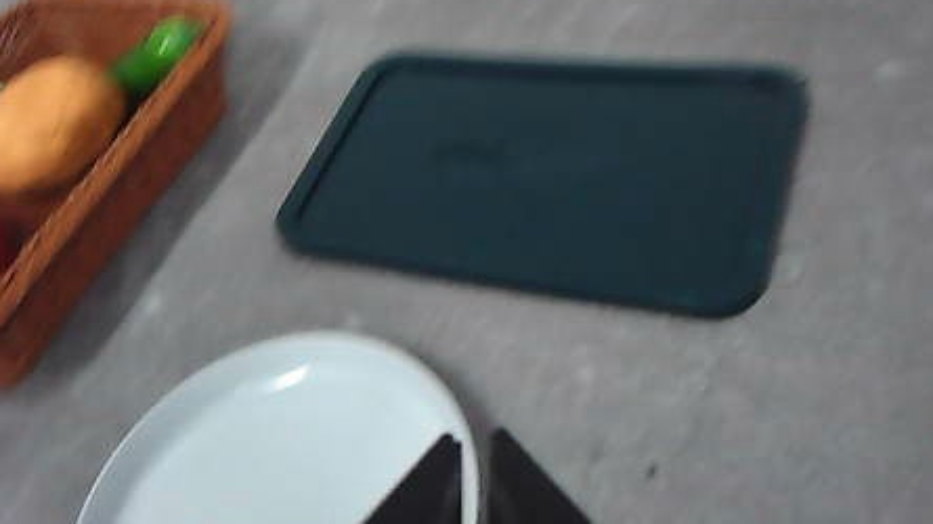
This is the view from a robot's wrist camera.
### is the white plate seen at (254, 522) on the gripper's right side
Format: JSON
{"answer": false}

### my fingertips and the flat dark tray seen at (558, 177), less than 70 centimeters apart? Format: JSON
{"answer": true}

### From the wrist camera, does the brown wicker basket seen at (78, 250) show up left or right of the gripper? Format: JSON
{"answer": "left"}

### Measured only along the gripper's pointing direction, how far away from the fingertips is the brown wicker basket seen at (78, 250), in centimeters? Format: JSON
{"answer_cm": 37}

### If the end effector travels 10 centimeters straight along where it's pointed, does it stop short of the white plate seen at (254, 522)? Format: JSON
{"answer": true}

